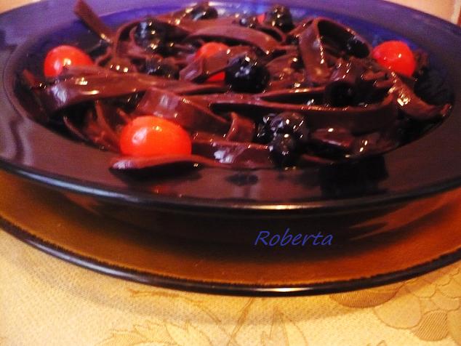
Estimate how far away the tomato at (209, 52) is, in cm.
21.7
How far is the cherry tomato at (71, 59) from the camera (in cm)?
21.3
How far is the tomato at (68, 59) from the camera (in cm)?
21.3
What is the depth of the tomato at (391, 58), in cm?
23.2
